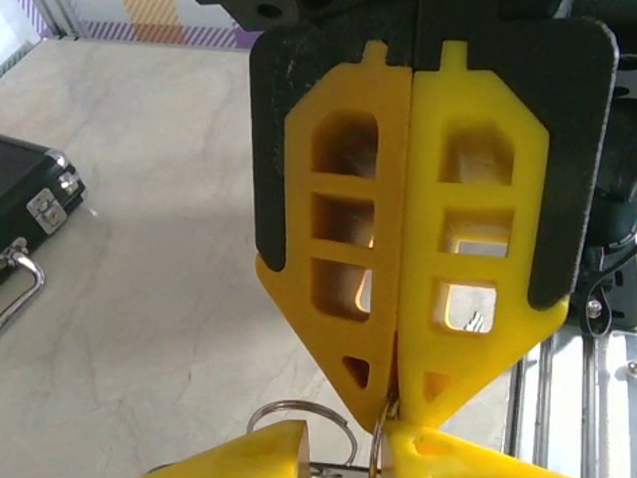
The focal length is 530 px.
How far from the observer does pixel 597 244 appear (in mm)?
407

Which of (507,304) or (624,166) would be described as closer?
(507,304)

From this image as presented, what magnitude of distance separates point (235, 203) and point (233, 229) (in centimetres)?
3.4

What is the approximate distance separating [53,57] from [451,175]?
0.838 meters

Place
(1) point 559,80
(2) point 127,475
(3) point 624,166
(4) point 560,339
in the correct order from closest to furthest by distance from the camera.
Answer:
(1) point 559,80, (3) point 624,166, (2) point 127,475, (4) point 560,339

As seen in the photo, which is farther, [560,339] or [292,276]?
[560,339]

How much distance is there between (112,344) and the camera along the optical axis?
44.0cm

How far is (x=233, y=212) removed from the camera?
0.522 metres

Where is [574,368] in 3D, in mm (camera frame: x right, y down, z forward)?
(187, 95, 376)

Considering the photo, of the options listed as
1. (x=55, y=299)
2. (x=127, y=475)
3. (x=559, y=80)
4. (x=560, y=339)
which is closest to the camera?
(x=559, y=80)

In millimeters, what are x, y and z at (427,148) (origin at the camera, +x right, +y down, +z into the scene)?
(16, -13, 76)

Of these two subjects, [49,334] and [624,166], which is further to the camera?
[49,334]

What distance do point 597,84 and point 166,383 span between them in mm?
398

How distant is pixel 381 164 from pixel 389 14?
21 millimetres

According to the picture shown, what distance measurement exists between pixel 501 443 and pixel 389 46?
339 mm

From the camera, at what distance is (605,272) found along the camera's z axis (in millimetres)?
390

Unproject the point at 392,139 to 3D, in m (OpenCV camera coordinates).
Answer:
(0.011, -0.014, 0.077)

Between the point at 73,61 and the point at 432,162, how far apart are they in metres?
0.808

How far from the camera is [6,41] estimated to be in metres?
0.793

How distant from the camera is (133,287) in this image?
476 millimetres

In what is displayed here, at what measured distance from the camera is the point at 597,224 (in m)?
0.394

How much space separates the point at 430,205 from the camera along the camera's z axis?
7.8 centimetres

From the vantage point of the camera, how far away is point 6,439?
1.299ft
